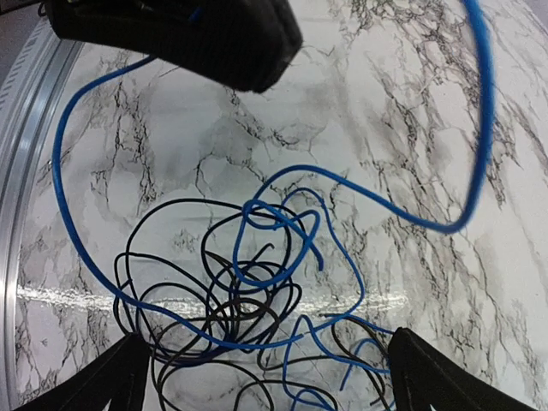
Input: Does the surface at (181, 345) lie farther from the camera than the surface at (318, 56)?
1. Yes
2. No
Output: 2
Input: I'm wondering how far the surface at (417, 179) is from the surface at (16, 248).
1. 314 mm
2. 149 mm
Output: 1
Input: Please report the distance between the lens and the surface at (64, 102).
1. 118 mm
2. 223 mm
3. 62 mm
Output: 2
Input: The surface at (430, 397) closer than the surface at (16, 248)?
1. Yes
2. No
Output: 1
